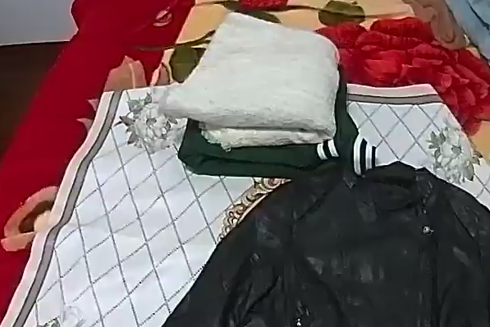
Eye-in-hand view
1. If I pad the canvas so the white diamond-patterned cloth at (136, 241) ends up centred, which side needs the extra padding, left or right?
Left.
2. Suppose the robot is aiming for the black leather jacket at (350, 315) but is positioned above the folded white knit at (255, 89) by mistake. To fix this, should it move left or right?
Right.
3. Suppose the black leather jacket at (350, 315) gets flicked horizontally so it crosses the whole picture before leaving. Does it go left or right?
Left.
